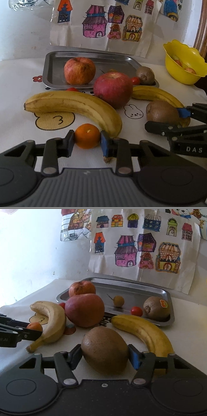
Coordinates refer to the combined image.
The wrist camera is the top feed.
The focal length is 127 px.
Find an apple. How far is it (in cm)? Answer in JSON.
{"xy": [79, 73], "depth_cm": 24.0}
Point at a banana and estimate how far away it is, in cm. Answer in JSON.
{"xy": [74, 107], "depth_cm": 18.9}
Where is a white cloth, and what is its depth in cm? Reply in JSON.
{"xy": [0, 93], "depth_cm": 22.3}
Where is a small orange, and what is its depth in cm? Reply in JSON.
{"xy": [87, 135], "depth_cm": 14.0}
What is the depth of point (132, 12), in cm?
34.0
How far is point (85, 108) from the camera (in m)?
0.19
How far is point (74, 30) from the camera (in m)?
0.35
